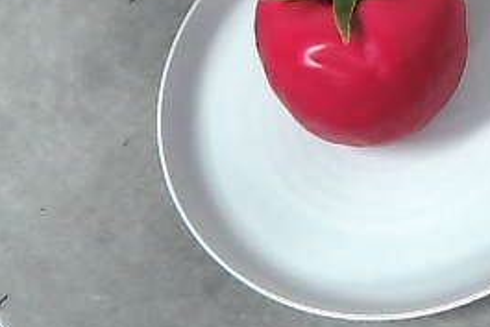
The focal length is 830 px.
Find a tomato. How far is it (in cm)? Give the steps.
Pixel: (361, 23)
Edge pixels: (255, 35), (466, 27)
Span in pixels = √((466 − 255)² + (35 − 27)²) = 211 px
True span ≈ 7.5 cm
Distance = focal length × true span ÷ span in pixels = 830 × 7.5 ÷ 211 = 29.5 cm
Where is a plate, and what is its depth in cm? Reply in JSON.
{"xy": [415, 226], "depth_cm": 31.9}
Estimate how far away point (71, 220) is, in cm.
38.1
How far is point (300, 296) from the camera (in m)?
0.315
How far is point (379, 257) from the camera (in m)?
0.319
